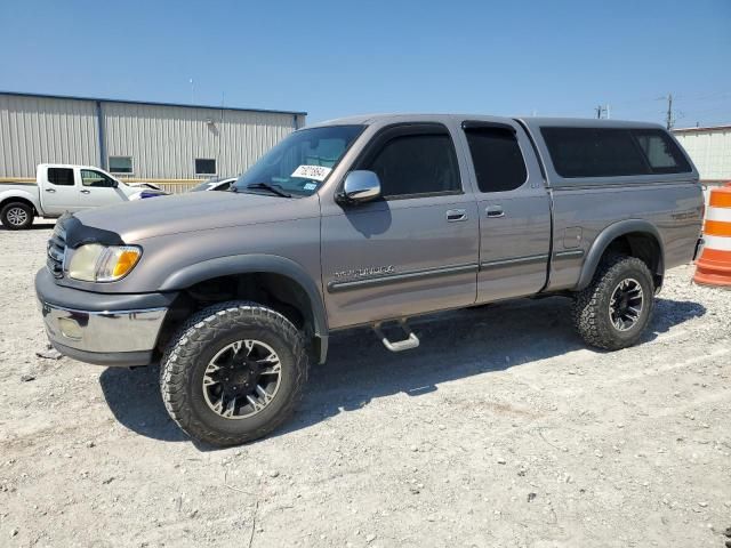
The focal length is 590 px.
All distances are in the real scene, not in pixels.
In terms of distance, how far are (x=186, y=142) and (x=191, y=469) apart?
82.9ft

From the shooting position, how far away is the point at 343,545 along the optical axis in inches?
103

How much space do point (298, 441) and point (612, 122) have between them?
3.99m

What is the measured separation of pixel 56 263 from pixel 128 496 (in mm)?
1464

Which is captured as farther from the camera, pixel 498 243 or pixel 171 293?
pixel 498 243

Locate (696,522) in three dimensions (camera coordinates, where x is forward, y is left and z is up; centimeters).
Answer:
(276, -155, -116)

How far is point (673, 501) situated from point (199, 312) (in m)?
2.71

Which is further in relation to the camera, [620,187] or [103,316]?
[620,187]

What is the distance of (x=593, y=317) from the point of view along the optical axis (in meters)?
5.03

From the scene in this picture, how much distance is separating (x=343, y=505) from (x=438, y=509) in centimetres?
46

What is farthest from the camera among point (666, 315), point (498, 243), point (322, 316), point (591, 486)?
point (666, 315)

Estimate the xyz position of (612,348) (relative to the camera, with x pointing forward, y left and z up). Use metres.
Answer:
(5.14, -2.15, -0.65)

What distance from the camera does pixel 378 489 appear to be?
3045 millimetres

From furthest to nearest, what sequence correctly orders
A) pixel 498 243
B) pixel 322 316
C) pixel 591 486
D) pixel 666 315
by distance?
pixel 666 315
pixel 498 243
pixel 322 316
pixel 591 486

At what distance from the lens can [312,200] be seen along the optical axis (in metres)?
3.69

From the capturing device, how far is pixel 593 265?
4934mm

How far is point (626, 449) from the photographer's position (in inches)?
136

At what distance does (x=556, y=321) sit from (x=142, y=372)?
4.00 m

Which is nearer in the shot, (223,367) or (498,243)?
(223,367)

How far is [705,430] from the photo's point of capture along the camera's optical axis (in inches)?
145

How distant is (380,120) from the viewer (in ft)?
13.3

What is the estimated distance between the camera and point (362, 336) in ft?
18.1

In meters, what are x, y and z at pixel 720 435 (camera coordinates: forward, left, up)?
(3.62, -2.17, -0.99)
